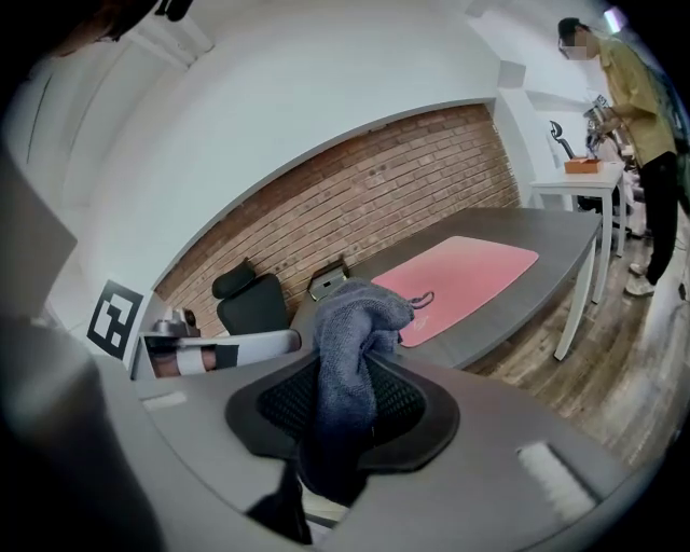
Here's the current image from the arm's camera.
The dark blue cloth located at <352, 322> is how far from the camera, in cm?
Somewhere near 10.2 cm.
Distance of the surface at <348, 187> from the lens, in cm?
I'd say 87.6 cm.
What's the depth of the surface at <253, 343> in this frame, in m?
I'd estimate 0.118 m.
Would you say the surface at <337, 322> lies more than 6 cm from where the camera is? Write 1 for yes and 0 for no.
1
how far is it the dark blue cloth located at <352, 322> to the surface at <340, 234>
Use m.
roughly 0.883 m
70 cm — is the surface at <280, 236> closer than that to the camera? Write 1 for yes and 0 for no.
0
